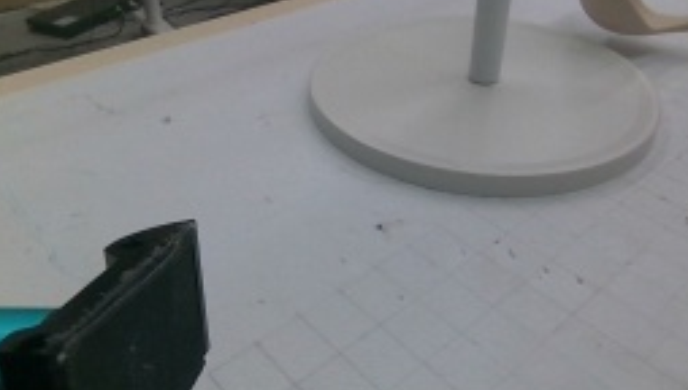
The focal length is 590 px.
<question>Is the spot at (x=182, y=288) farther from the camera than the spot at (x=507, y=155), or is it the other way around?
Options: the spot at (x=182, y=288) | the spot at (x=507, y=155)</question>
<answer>the spot at (x=507, y=155)</answer>
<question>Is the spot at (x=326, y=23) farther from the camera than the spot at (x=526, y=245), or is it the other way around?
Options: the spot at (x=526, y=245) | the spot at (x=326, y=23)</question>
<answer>the spot at (x=326, y=23)</answer>
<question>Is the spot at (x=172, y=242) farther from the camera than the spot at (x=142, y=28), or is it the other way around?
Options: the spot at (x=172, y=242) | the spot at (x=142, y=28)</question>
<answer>the spot at (x=142, y=28)</answer>
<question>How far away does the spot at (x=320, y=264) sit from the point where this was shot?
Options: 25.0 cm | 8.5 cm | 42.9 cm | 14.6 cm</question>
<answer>25.0 cm</answer>
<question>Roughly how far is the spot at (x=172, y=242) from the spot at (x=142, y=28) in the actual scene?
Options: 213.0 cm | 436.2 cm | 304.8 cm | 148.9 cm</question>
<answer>213.0 cm</answer>
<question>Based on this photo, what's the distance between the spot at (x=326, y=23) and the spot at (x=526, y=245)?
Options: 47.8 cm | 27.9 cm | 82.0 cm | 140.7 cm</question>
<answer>27.9 cm</answer>
